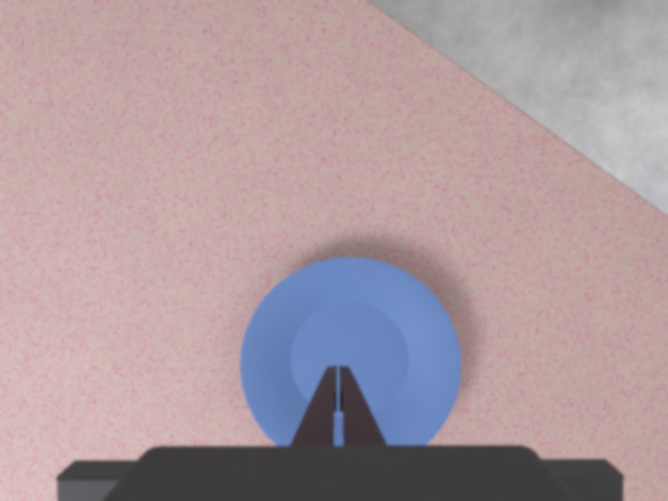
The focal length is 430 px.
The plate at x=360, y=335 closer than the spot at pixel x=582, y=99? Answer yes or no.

yes

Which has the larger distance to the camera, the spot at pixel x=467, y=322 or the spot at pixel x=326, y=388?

spot at pixel x=467, y=322

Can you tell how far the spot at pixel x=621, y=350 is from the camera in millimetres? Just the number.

318

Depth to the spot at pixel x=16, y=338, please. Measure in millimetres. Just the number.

326

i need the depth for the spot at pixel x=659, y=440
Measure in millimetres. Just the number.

322

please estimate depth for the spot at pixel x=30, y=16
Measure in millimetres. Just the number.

310

